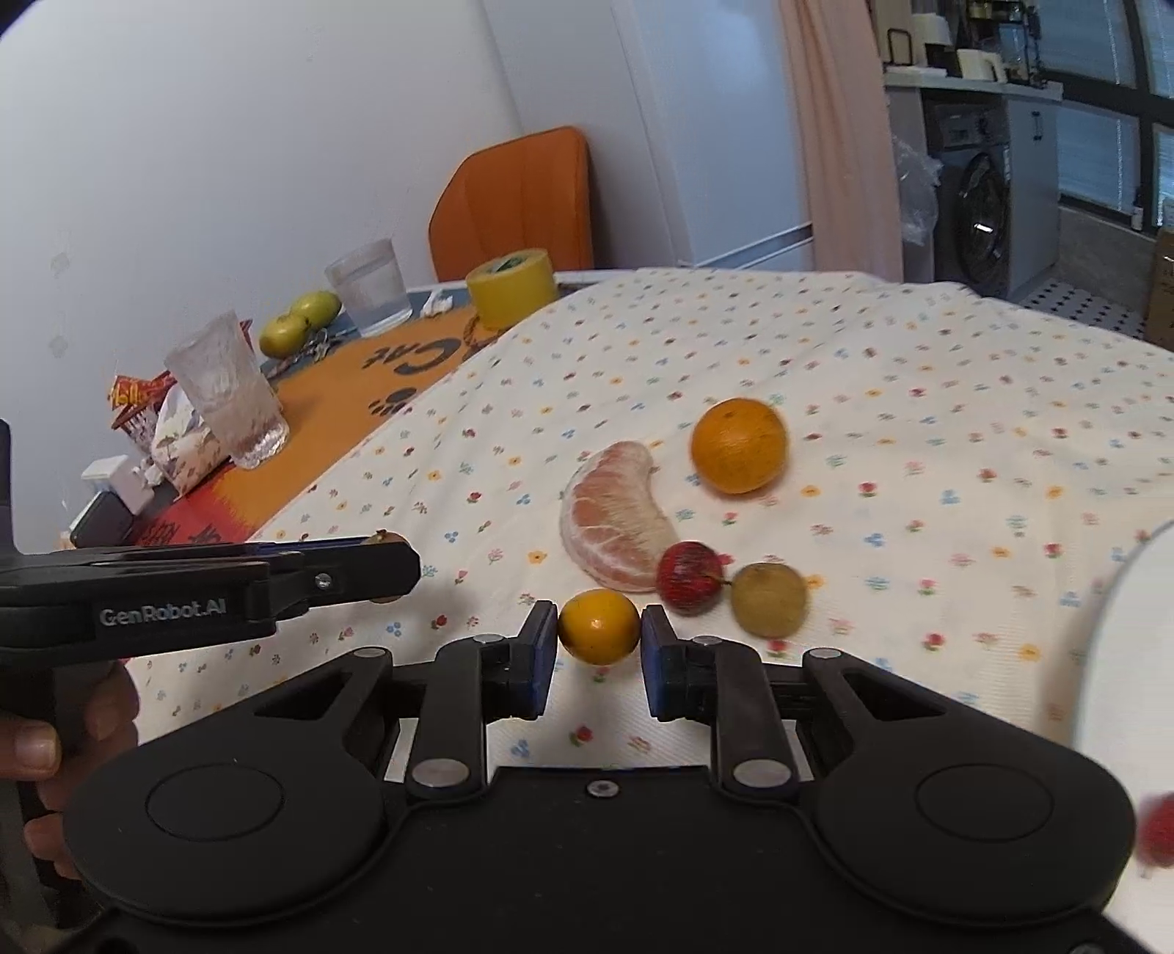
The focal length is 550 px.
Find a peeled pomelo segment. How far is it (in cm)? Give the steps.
Pixel: (613, 528)
Edge pixels: (562, 539), (658, 509)
Size in pixels = sqrt((658 - 562)^2 + (539 - 509)^2) = 101 px
Actual size: about 4.3 cm
Distance from the camera = focal length * actual size / size in pixels = 550 * 4.3 / 101 = 23.4 cm
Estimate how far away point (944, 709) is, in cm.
6.4
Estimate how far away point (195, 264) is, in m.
0.872
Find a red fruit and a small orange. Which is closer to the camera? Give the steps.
Red fruit: at (690, 577), depth: about 18.9 cm
Small orange: at (739, 439), depth: about 22.2 cm
Compare the depths: 18.9 < 22.2
Closer: red fruit
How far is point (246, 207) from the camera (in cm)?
88.9
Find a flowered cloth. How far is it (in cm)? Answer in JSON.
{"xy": [984, 455], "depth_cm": 20.9}
